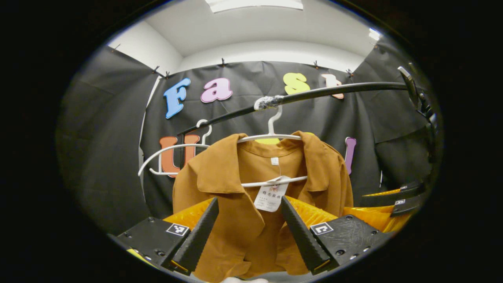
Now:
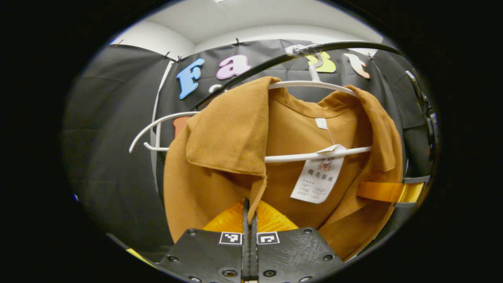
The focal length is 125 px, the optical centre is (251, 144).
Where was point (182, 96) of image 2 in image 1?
[169, 116]
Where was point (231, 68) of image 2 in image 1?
[214, 92]
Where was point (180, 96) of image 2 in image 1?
[167, 116]
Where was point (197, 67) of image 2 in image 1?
[183, 87]
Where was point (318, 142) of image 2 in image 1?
[270, 174]
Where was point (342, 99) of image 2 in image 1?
[293, 141]
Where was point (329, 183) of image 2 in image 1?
[278, 199]
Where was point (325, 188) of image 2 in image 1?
[275, 202]
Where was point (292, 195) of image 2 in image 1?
[253, 206]
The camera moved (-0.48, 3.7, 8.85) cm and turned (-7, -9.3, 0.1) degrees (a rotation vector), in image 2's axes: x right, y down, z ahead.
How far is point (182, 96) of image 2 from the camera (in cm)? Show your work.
Match in image 1: (169, 116)
Lens distortion: too large to triangulate
Estimated depth ≈ 63.4 cm
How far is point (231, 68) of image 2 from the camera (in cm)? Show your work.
Match in image 1: (214, 92)
Lens distortion: too large to triangulate
Estimated depth ≈ 60.0 cm
